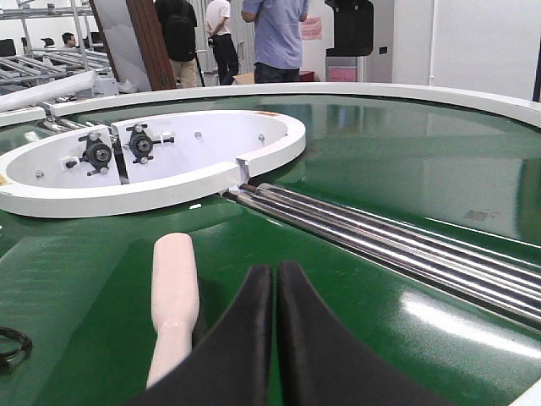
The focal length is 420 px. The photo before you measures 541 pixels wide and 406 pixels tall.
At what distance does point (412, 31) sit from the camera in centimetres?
349.0

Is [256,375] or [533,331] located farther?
[533,331]

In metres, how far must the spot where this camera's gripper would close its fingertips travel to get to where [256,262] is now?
0.359

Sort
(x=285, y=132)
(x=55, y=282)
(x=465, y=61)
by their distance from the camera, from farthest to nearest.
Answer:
(x=465, y=61) → (x=285, y=132) → (x=55, y=282)

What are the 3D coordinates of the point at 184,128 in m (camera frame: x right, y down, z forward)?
(-0.235, -0.169, 1.158)

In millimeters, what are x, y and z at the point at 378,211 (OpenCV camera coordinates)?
(150, 31, 580)

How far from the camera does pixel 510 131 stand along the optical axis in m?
0.886

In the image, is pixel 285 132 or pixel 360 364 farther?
pixel 285 132

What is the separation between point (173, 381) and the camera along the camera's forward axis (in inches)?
2.58

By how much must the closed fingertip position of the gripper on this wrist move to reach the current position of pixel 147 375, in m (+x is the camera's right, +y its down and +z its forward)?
(-0.096, 0.117, 0.212)

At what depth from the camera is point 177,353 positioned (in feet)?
0.829

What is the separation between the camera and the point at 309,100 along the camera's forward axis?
1.464 m

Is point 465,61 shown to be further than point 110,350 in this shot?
Yes

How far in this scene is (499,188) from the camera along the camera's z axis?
24.32 inches

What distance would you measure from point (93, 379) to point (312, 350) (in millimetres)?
322

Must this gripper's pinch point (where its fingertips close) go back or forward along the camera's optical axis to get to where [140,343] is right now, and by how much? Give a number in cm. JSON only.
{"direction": "forward", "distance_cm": 24.5}

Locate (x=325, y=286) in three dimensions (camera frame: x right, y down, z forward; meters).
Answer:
(0.055, 0.098, 0.421)

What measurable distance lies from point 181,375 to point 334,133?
968 millimetres

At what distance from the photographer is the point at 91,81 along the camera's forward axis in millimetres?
1877

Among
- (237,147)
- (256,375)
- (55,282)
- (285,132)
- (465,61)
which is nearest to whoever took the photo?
(256,375)

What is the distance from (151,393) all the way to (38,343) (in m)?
0.382

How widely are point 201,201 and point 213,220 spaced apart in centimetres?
7.4

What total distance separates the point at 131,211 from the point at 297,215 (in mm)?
246

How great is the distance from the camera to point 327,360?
2.76 inches

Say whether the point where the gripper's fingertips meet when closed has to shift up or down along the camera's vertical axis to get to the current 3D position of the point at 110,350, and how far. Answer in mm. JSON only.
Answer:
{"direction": "down", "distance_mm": 108}

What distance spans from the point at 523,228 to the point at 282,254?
288 millimetres

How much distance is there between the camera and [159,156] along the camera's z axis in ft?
3.791
